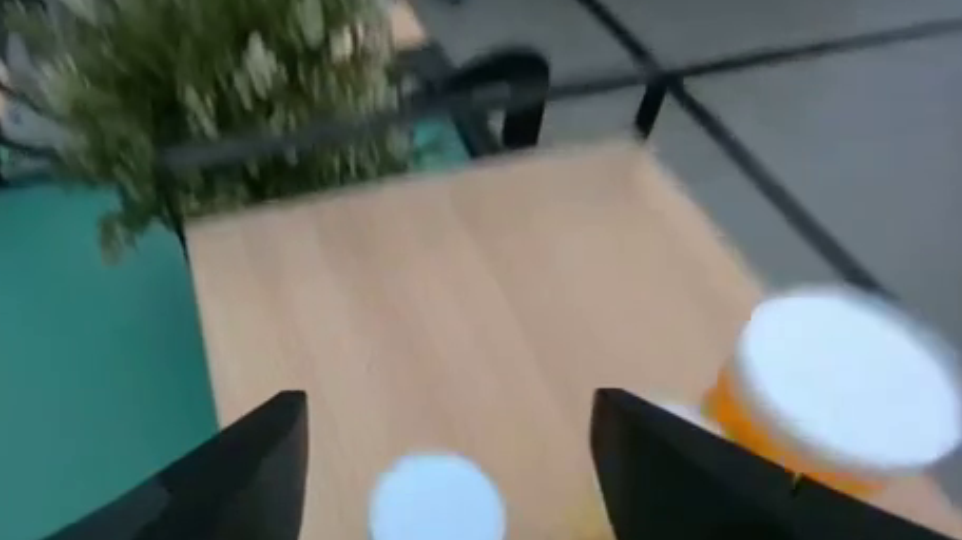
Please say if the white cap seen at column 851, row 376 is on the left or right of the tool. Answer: Relative to the end effector, the white cap seen at column 851, row 376 falls on the right.
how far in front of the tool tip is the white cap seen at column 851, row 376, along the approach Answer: To be level with the white cap seen at column 851, row 376, the gripper must still advance 3.7 centimetres.
